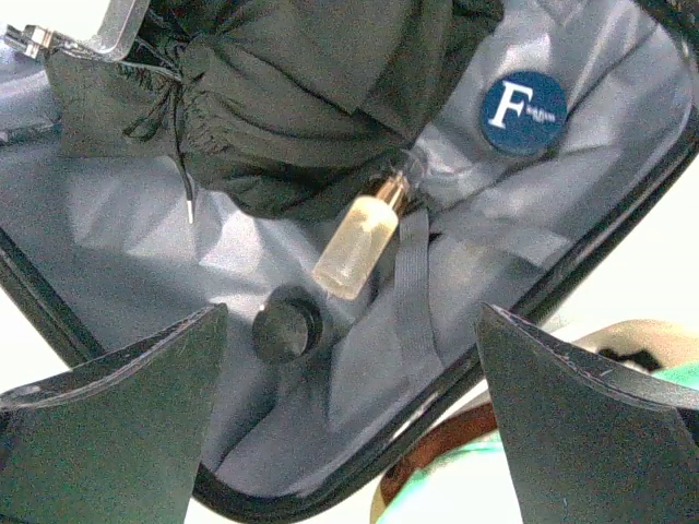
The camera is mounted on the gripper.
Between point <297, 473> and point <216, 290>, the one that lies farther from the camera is point <216, 290>.
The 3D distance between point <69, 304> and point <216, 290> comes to eleven centimetres.
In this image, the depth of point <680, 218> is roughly thirty-six centimetres.
